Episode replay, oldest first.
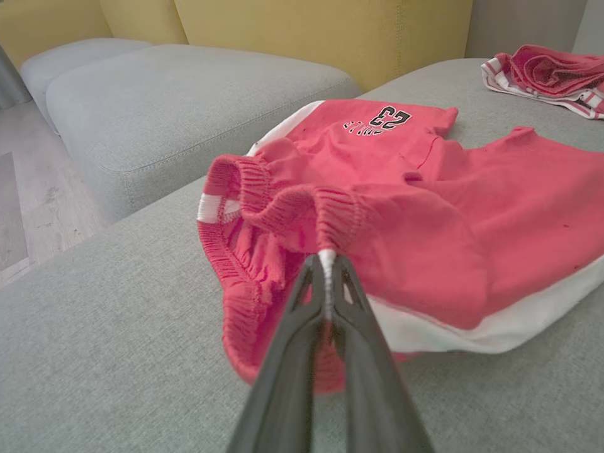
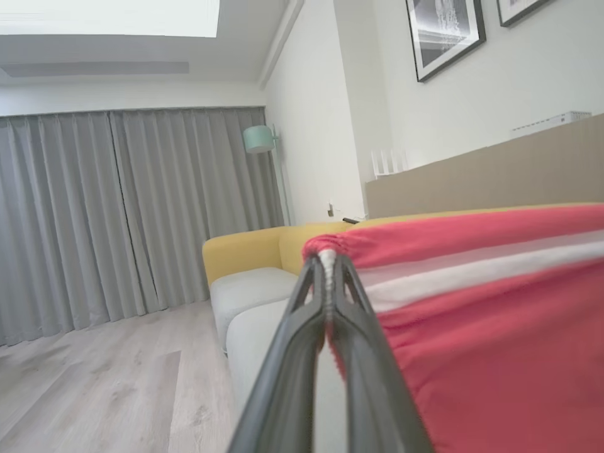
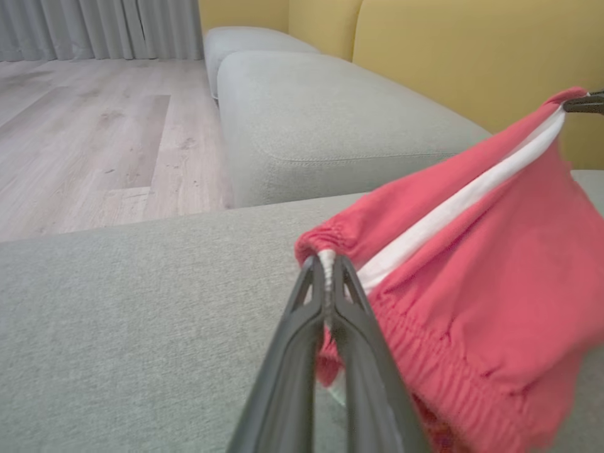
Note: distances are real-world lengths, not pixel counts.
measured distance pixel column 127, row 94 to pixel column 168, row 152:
38.5 inches
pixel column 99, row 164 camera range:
46.9 inches
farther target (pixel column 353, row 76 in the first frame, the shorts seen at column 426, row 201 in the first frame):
pixel column 353, row 76 in the first frame
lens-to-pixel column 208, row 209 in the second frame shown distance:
134.4 inches
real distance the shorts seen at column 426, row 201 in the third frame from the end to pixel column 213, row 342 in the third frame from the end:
5.2 inches
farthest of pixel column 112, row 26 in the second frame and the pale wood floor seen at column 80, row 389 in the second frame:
pixel column 112, row 26 in the second frame
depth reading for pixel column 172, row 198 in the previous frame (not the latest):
129.9 inches
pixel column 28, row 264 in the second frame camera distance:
113.6 inches
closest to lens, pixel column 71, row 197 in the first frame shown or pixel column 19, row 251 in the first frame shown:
pixel column 19, row 251 in the first frame shown
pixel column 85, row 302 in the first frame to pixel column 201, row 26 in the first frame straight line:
51.9 inches
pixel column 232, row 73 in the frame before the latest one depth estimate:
132.6 inches
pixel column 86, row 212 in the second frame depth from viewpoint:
120.1 inches
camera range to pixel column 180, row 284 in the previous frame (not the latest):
129.3 inches
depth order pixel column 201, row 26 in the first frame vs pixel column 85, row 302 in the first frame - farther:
pixel column 201, row 26 in the first frame
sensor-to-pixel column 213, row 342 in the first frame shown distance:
6.7 inches
